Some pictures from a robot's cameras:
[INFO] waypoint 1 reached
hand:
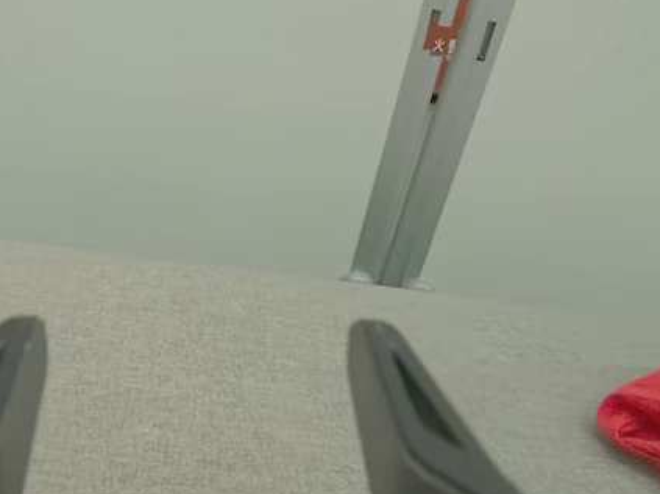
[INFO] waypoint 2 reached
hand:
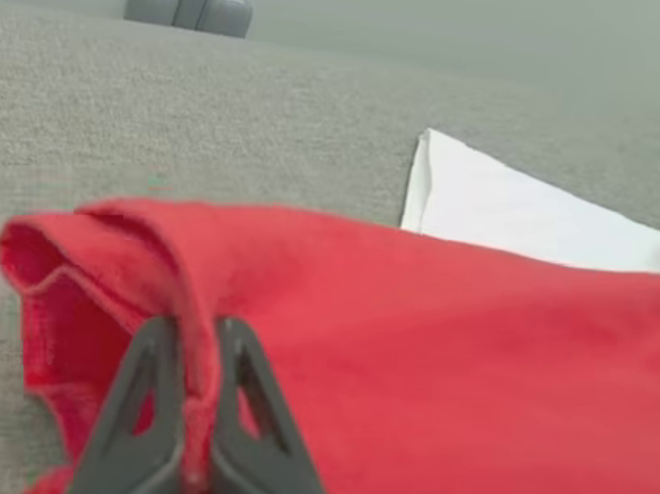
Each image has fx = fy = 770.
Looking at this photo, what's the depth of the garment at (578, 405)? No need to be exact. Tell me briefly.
199 millimeters.
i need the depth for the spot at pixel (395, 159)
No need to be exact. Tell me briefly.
Roughly 318 millimeters from the viewpoint.
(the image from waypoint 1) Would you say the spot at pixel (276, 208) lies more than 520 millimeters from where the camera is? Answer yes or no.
Yes.
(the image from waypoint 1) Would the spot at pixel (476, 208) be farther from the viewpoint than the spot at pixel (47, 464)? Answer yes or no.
Yes.
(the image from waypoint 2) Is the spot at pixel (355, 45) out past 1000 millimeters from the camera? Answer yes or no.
No.
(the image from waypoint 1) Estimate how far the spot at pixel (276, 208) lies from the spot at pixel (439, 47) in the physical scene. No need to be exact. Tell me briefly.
About 203 millimeters apart.
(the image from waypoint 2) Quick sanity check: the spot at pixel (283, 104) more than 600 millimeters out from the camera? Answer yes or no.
No.
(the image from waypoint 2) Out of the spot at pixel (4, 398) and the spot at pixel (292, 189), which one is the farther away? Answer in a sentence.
The spot at pixel (292, 189) is the farther one.
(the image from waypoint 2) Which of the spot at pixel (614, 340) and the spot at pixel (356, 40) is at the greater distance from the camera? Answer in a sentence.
That would be the spot at pixel (356, 40).
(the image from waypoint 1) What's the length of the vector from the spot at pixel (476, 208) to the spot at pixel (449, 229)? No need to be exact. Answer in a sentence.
They're about 32 millimeters apart.
